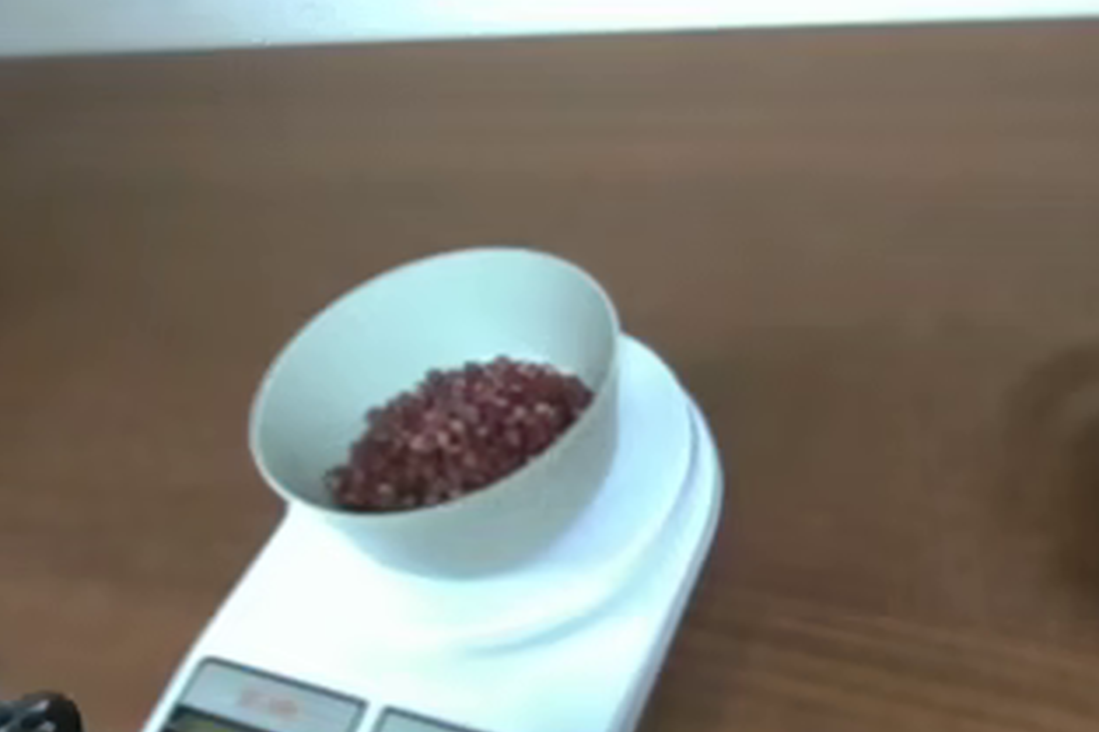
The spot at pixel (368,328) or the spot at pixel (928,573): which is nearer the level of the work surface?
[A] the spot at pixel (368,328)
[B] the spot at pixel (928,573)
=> B
